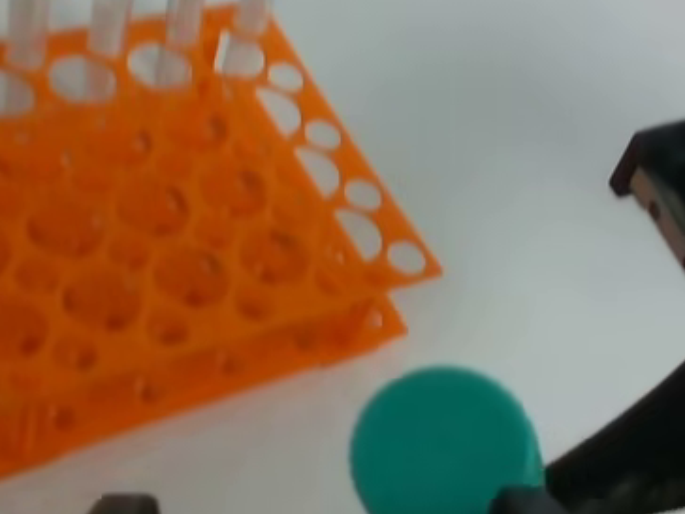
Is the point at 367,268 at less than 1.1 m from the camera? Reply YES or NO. YES
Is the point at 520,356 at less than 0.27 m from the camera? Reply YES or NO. NO
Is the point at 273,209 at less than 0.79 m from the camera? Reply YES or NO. YES
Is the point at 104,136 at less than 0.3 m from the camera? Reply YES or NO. NO
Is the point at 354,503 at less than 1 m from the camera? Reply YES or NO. YES
